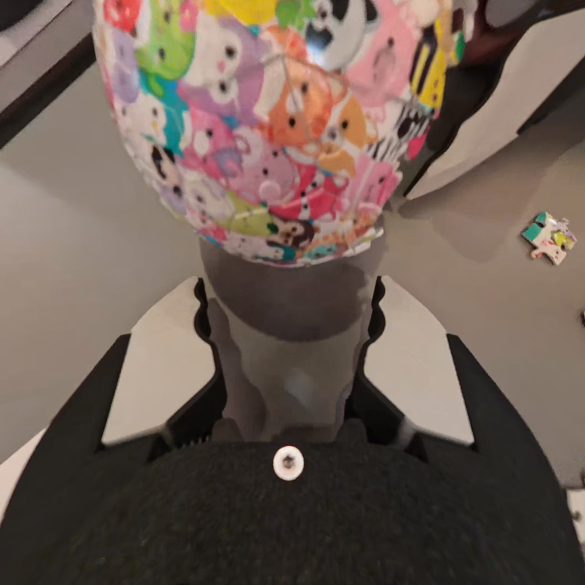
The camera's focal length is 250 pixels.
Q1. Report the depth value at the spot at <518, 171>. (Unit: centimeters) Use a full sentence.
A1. The spot at <518, 171> has a depth from the camera of 17.6cm.

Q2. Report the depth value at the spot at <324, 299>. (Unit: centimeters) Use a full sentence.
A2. The spot at <324, 299> has a depth from the camera of 16.0cm.

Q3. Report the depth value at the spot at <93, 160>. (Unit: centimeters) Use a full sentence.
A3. The spot at <93, 160> has a depth from the camera of 17.4cm.

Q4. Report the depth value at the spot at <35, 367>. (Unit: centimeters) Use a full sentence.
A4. The spot at <35, 367> has a depth from the camera of 15.0cm.

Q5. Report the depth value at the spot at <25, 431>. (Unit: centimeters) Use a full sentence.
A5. The spot at <25, 431> has a depth from the camera of 14.4cm.

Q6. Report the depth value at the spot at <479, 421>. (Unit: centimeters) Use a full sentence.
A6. The spot at <479, 421> has a depth from the camera of 6.0cm.

